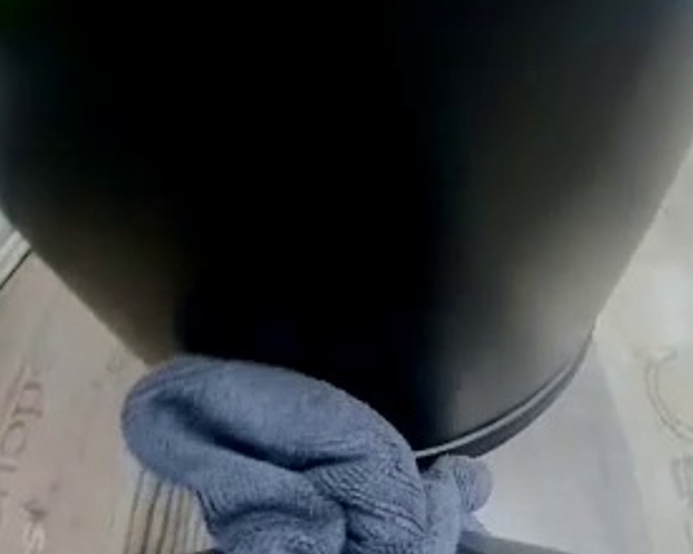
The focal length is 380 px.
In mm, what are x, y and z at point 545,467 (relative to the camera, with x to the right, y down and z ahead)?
(71, 65, 113)

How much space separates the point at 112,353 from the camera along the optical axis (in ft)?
0.58

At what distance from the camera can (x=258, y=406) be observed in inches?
3.01

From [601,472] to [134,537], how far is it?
0.18 metres

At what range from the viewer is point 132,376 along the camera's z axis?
0.17 m

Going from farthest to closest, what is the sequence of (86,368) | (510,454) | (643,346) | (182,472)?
(86,368)
(643,346)
(510,454)
(182,472)

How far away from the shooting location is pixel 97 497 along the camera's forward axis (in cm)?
12.6

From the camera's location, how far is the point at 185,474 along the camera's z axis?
74mm

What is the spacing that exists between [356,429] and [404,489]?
18 mm

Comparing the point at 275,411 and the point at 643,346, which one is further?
the point at 643,346

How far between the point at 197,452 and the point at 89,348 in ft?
0.49

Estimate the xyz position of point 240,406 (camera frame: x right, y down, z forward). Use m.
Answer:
(-0.023, 0.027, 0.076)

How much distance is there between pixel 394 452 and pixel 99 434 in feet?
0.47

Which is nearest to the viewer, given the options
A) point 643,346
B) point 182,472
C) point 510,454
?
point 182,472

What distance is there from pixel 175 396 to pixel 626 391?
0.16m

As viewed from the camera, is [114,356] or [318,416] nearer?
[318,416]

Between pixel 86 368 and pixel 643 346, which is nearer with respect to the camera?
pixel 643 346

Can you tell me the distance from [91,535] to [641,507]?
20.9 cm

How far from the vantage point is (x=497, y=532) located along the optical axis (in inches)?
3.96

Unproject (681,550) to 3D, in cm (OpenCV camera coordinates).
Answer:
(11.5, 8.9, 8.1)

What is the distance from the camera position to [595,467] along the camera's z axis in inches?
4.29

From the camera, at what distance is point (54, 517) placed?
0.12 m

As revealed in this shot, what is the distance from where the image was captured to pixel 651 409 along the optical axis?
0.12 meters
